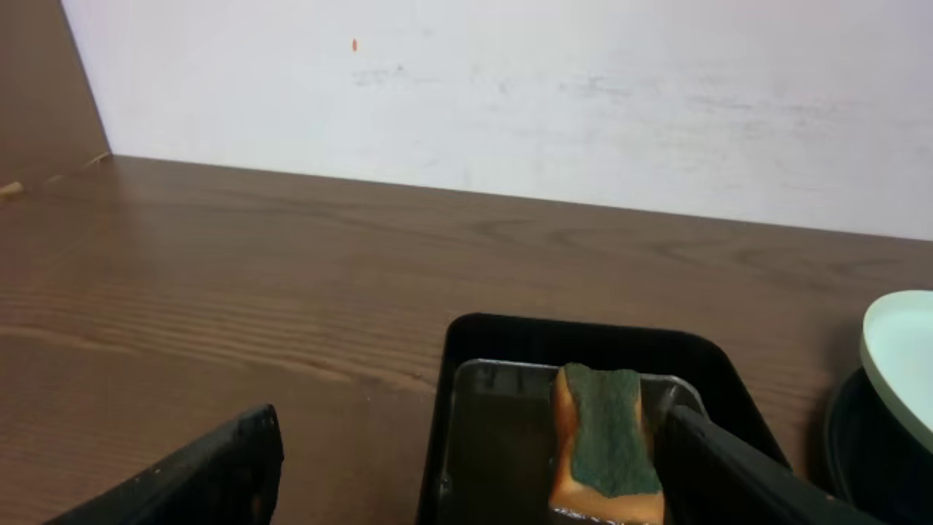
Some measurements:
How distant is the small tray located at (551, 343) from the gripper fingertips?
0.245 m
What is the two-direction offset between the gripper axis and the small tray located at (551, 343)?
right 0.057 m, down 0.124 m
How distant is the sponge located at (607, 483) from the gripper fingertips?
0.177 m
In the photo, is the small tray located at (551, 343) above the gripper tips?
yes
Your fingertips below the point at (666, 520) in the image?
no
